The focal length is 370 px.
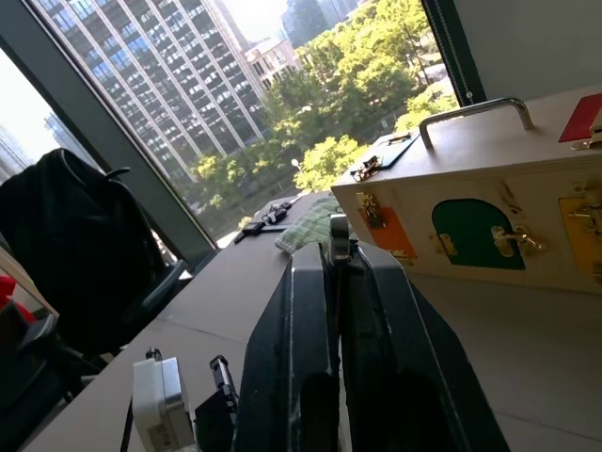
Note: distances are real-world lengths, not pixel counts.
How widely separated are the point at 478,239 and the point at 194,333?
44.2 cm

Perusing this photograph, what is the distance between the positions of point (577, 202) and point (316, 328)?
0.258 m

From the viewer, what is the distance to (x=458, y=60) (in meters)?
0.572

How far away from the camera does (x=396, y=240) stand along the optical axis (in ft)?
1.289

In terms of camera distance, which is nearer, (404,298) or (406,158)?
(404,298)

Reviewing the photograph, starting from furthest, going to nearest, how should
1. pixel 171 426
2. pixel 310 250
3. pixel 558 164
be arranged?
pixel 558 164 > pixel 171 426 > pixel 310 250

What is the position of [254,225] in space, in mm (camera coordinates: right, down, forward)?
(-90, -12, 785)

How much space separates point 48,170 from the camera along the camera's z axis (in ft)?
2.901

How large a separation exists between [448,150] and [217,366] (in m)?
0.260

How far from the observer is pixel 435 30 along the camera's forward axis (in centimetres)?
57.9

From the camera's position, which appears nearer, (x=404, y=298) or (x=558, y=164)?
(x=404, y=298)

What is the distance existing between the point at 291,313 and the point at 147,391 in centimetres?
16.9

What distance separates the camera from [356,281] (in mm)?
78

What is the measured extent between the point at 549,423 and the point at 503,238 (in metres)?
0.132

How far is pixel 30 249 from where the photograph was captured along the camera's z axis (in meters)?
0.875

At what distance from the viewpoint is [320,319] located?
6.6cm

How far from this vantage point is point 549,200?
25.6cm

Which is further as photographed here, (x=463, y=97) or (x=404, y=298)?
(x=463, y=97)

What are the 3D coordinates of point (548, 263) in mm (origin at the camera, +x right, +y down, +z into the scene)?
(196, 24, 291)

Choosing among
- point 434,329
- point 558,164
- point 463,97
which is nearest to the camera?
point 434,329

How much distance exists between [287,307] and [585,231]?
0.271 m

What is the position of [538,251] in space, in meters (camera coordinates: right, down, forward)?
(0.187, 0.016, 0.289)

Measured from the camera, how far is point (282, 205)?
2.536ft
